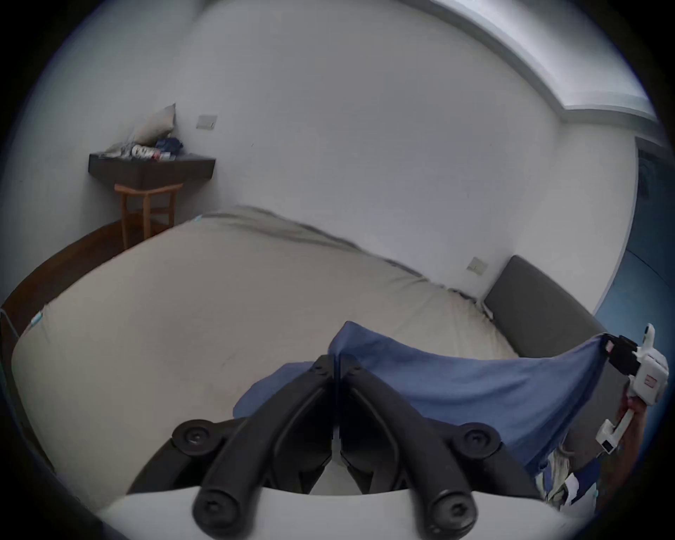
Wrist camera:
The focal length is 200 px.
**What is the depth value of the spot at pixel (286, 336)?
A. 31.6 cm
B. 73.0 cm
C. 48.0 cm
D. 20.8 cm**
C

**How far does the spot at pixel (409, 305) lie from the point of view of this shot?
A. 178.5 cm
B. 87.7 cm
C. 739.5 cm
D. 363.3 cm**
B

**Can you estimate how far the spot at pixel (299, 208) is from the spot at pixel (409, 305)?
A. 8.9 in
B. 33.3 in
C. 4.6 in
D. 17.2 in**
B

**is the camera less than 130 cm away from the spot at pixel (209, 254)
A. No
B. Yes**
B

